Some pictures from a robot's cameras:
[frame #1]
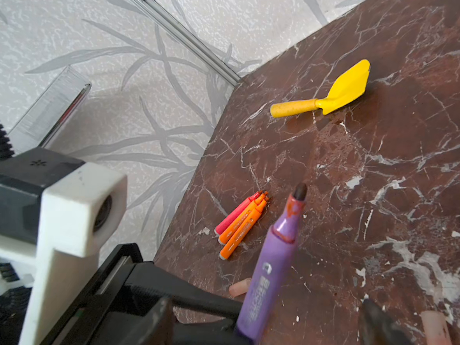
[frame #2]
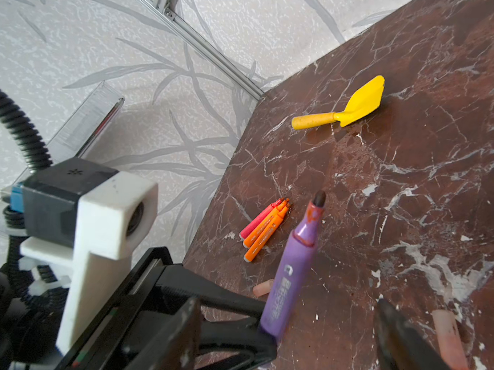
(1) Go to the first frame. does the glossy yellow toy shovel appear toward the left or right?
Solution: Right
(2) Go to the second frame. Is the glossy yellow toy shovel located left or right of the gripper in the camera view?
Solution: Right
